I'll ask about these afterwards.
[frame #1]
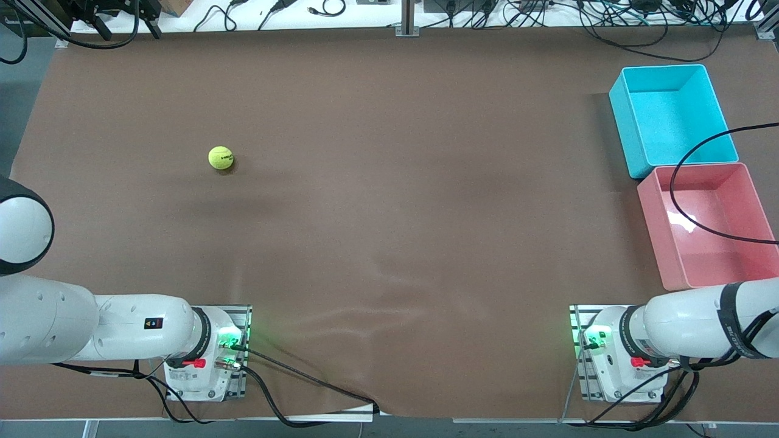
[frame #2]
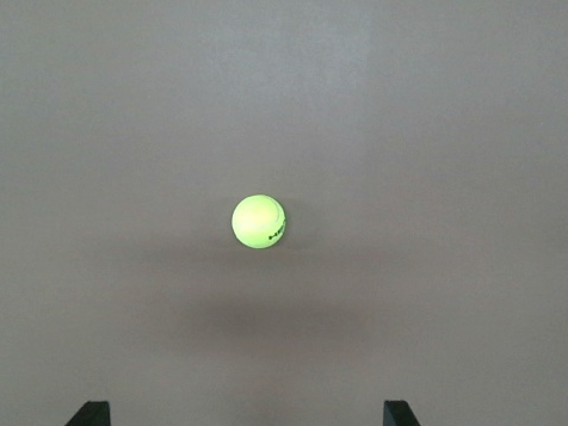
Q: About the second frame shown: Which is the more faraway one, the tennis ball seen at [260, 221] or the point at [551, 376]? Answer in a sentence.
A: Of the tennis ball seen at [260, 221] and the point at [551, 376], the camera is farther from the point at [551, 376].
